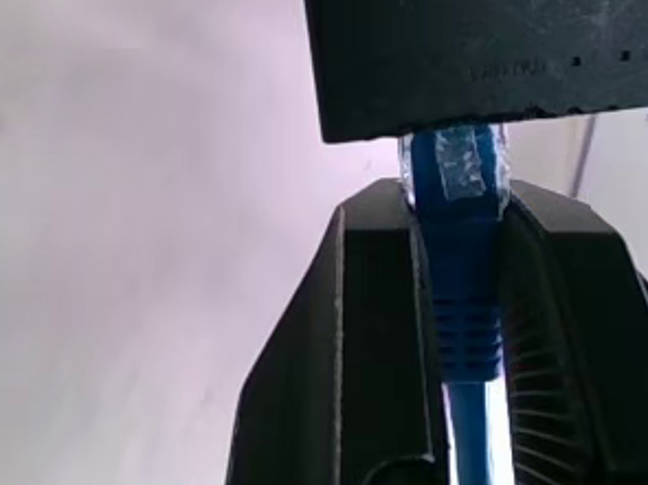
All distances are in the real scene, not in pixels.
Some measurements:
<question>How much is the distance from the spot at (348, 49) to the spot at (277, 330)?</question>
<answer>Estimated: 1.0 in.</answer>
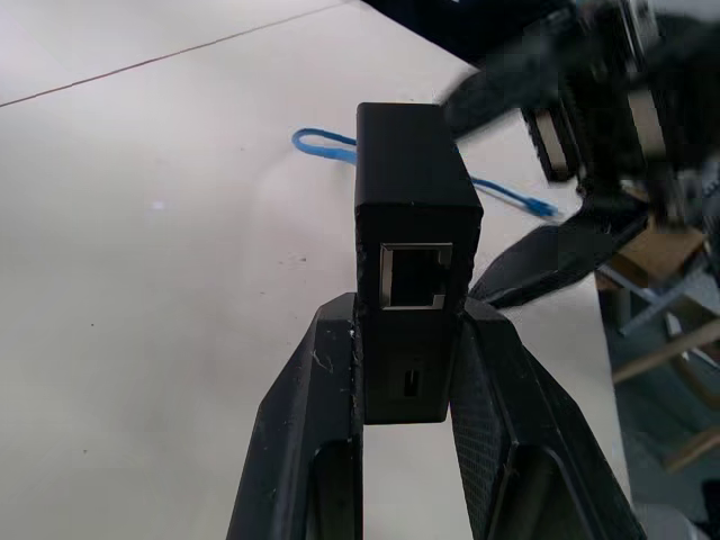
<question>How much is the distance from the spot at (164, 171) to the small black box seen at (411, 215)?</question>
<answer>Estimated: 8.6 in.</answer>
